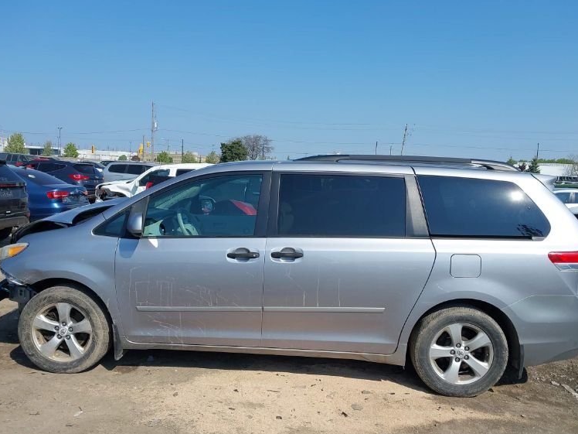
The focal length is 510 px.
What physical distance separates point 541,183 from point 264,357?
2890mm

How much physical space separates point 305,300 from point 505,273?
157 cm

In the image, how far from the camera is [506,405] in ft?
13.2

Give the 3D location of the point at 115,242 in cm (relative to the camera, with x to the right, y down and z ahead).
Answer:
(-144, 21, 424)

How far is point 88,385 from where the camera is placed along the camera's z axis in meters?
4.12

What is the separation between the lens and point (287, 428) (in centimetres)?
355

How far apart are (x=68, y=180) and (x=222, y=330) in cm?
1642

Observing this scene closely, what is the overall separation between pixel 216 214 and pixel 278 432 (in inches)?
73.3

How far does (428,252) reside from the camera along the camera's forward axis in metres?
3.95

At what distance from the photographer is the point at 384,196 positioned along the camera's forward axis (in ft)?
13.6

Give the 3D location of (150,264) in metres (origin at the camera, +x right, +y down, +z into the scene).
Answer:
(-1.12, 0.38, 4.13)

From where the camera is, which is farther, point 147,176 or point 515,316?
point 147,176

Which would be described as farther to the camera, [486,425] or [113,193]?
[113,193]

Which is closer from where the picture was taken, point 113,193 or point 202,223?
point 202,223

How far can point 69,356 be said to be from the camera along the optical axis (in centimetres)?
434

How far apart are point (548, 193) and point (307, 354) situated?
238 centimetres

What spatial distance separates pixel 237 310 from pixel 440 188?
76.1 inches

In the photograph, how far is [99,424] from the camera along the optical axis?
11.6 feet

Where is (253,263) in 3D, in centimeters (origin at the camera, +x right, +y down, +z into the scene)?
(-28, 37, 402)

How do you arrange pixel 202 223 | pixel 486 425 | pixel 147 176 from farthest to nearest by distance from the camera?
1. pixel 147 176
2. pixel 202 223
3. pixel 486 425

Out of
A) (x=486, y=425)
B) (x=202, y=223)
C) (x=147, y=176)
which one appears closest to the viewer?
(x=486, y=425)

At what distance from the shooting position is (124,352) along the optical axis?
4.58 meters

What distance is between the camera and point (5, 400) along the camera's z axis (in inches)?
151
